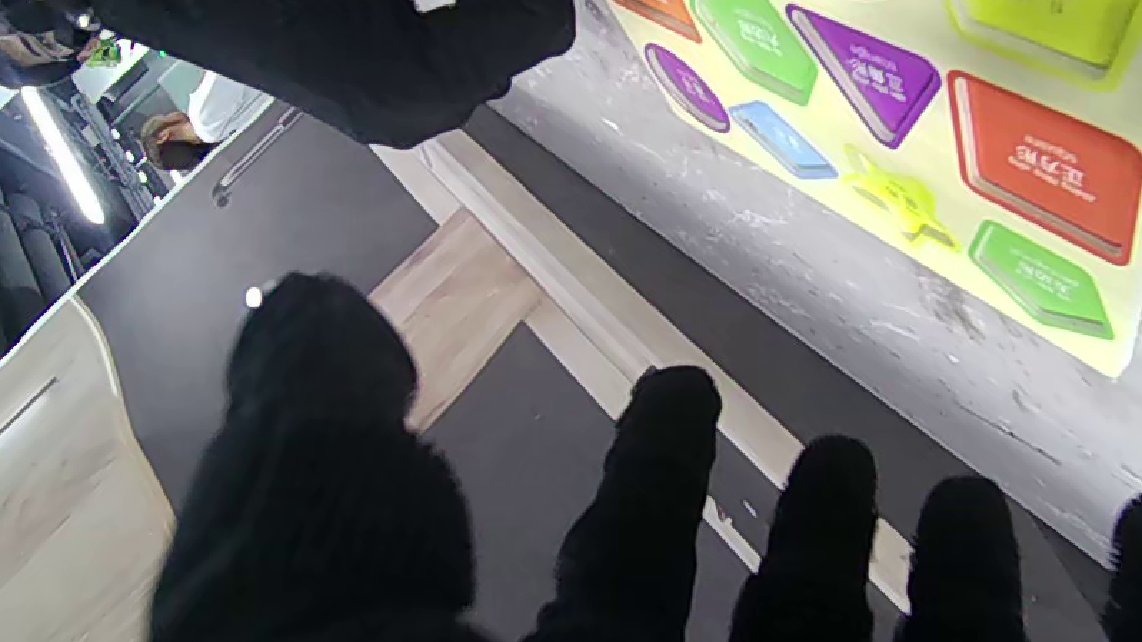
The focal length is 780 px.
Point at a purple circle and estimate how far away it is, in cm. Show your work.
Location: (682, 80)
Edge pixels: (646, 46), (728, 128)
Apparent size = sqrt((728 - 646)**2 + (128 - 46)**2) = 116 px
Physical size ~ 4.4 cm
Depth = focal length * physical size / apparent size = 780 * 4.4 / 116 = 29.6 cm
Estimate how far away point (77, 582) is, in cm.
80.1
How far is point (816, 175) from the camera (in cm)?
28.0
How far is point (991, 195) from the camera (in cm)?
20.9
